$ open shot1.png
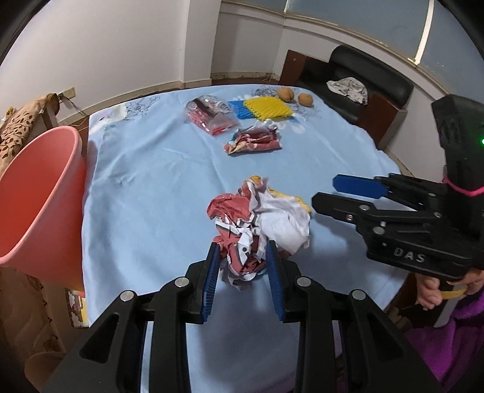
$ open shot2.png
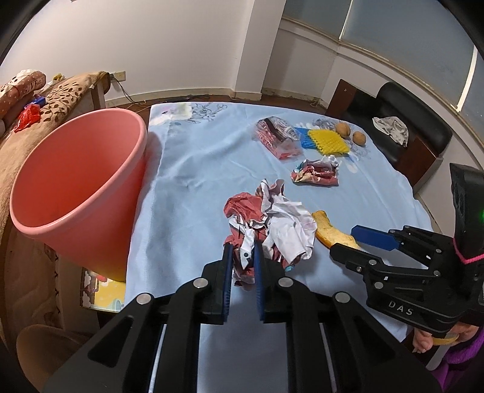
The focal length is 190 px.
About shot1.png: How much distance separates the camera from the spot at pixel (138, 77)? 116.3 cm
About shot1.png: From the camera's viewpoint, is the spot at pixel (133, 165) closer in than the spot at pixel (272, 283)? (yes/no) no
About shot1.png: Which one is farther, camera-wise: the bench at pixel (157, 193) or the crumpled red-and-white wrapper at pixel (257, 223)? the bench
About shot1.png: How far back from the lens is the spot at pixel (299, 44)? 154.3 cm
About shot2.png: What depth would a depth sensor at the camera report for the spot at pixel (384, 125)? 103.3 cm
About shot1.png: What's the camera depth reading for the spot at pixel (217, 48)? 145.0 cm
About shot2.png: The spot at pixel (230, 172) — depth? 22.6 cm
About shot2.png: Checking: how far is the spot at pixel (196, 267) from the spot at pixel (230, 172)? 12.3 cm
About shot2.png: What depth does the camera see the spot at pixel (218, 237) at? 16.9 cm
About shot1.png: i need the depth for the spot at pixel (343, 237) 17.9 cm
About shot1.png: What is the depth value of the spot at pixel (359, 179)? 15.7 cm
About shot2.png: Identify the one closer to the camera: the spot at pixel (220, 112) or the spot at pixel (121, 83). the spot at pixel (220, 112)
